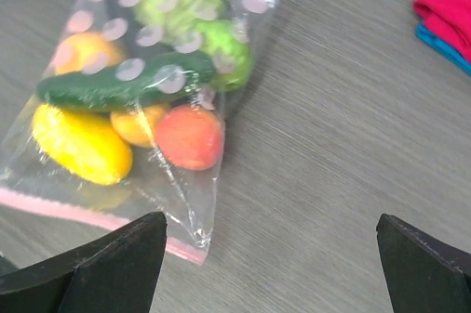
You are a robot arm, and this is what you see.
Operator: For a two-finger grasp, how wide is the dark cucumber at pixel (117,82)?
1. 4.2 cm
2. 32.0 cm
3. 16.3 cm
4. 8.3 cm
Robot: 1
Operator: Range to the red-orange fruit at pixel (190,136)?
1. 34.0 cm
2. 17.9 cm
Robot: 1
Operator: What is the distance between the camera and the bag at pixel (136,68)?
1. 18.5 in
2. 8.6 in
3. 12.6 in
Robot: 3
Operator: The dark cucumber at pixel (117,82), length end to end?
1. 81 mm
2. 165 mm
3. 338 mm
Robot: 2
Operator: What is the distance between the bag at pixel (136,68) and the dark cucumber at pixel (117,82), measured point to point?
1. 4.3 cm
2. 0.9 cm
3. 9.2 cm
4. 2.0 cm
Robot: 4
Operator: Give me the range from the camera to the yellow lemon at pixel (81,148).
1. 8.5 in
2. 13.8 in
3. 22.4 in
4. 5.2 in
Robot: 2
